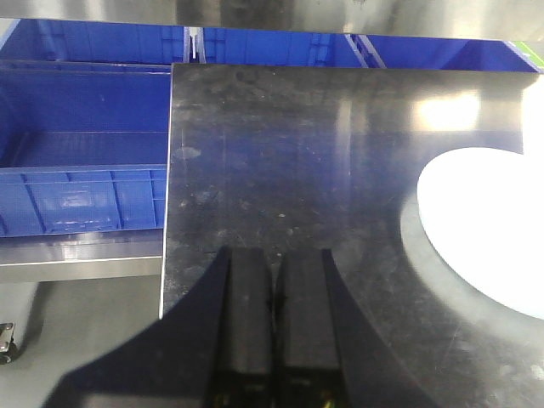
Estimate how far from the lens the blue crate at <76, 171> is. 68.2 cm.
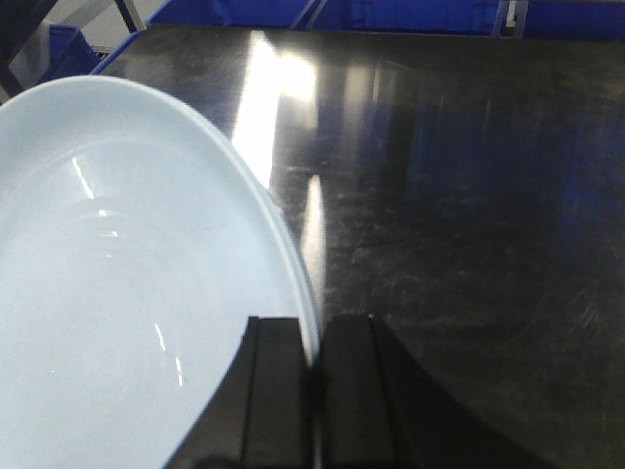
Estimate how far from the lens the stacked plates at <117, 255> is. 17.5 cm.
